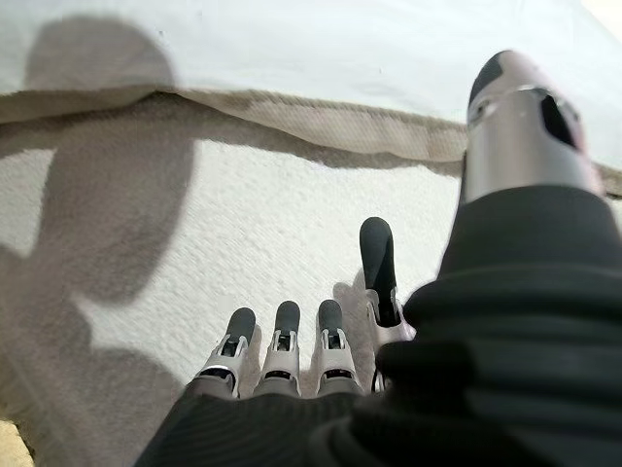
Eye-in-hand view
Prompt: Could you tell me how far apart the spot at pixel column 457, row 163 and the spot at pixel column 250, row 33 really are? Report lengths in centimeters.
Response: 16.5 centimeters

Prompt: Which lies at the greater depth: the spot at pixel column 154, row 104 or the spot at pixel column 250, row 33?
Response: the spot at pixel column 154, row 104

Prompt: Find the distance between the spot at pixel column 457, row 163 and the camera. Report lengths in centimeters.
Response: 22.0 centimeters

